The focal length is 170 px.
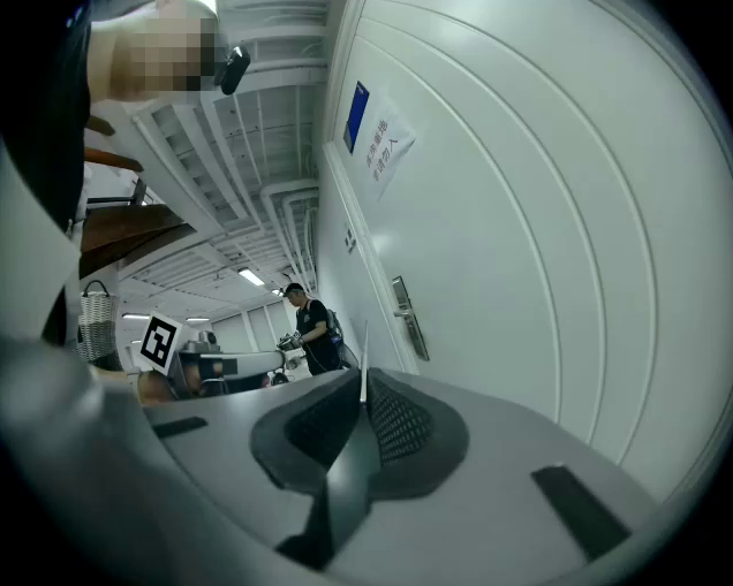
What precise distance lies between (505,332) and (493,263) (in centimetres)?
14.9

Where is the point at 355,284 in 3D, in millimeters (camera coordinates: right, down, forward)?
(-78, -58, 1238)

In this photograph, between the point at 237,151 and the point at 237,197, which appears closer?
the point at 237,151

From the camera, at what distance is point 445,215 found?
0.363 m

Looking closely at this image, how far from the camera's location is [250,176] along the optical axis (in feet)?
4.189

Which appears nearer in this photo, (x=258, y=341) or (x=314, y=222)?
(x=314, y=222)

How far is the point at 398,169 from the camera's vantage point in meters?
0.442

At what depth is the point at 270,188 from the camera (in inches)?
47.69

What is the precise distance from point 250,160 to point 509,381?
2.064 metres

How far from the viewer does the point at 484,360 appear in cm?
38.1

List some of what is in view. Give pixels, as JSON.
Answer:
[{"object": "thin metal key", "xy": [364, 357]}]

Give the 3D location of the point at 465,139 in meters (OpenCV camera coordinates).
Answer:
(0.188, -0.290, 0.237)

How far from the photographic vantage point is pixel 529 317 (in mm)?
249

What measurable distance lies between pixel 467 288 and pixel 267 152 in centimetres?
179.3

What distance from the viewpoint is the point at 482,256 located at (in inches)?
12.33

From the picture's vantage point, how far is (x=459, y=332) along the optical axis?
444 mm

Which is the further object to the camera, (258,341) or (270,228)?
(258,341)

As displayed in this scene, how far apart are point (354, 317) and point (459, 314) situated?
1.233m
